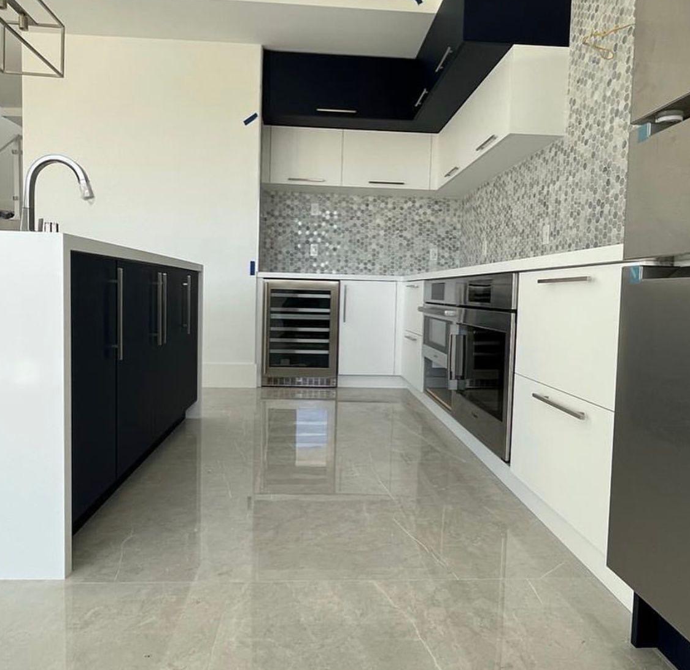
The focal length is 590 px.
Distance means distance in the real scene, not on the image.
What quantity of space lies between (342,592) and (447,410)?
1640 mm

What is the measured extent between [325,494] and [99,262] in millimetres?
1089

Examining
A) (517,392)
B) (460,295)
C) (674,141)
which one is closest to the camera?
(674,141)

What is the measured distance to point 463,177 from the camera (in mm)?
4104

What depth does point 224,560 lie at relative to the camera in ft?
5.19

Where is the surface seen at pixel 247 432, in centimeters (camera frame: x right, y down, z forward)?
(-49, 49, 299)

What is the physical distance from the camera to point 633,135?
1.19 metres

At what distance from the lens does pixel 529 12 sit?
287cm

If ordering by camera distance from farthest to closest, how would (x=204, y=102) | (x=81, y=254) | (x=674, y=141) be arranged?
(x=204, y=102)
(x=81, y=254)
(x=674, y=141)

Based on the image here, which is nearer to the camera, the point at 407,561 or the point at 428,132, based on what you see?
the point at 407,561

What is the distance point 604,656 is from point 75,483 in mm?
1306

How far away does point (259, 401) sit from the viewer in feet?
12.6

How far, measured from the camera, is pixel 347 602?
1.38 meters

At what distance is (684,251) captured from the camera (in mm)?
1026

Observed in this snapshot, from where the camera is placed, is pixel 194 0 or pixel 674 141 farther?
pixel 194 0

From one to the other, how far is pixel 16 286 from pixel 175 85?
3177 mm

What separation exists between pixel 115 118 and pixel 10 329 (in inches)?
126

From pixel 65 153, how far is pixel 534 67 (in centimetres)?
315

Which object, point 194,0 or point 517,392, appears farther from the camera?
point 194,0

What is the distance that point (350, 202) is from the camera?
193 inches

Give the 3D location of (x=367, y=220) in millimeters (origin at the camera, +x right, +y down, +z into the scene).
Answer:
(186, -953, 4935)

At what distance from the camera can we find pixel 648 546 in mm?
1113

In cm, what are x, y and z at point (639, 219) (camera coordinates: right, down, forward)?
(58, -23, 116)
